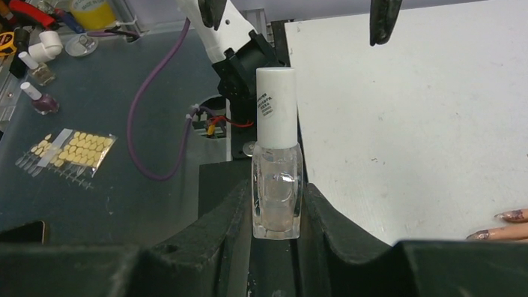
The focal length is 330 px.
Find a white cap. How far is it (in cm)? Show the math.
Position in the image: (275, 78)
Opposite edges: (276, 67), (277, 148)
Size in the image = sqrt((277 - 276)^2 + (148 - 67)^2) = 81 px
Actual size ≈ 3.0 cm
Distance = focal length * actual size / size in the image = 330 * 3.0 / 81 = 12.2 cm
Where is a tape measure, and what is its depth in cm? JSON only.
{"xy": [1, 47], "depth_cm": 71.5}
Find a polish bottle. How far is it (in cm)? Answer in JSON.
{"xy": [41, 73], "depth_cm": 64.5}
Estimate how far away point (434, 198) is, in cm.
47.4
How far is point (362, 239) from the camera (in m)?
0.082
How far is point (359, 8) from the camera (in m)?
0.760
